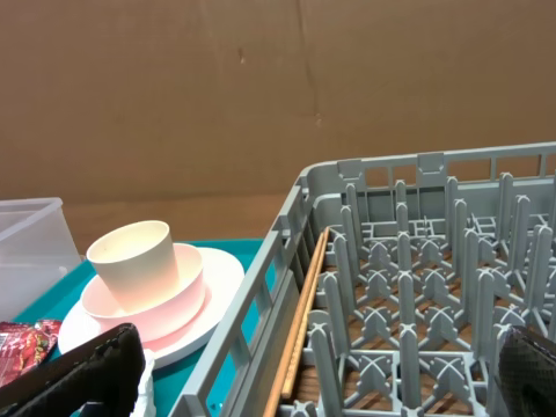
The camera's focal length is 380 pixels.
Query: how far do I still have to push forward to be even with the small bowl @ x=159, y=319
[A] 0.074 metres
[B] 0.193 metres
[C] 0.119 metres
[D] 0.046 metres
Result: B
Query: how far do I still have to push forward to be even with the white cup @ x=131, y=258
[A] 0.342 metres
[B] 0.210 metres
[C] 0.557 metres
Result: B
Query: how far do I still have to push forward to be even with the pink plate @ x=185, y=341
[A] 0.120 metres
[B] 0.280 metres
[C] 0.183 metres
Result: C
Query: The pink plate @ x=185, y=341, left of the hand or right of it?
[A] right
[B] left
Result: B
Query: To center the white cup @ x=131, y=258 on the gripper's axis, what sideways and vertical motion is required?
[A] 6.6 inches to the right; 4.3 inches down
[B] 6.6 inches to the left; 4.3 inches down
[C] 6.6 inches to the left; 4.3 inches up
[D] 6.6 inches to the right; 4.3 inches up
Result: B
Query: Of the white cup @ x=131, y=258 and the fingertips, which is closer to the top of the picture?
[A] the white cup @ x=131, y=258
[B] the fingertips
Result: A
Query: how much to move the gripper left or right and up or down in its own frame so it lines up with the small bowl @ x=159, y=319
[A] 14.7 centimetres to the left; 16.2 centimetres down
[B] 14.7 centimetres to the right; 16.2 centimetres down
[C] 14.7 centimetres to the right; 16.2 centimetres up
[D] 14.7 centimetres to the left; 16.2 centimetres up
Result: A
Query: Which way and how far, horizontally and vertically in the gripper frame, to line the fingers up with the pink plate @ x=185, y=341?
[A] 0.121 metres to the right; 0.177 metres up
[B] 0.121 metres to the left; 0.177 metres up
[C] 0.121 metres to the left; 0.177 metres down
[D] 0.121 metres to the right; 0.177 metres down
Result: C
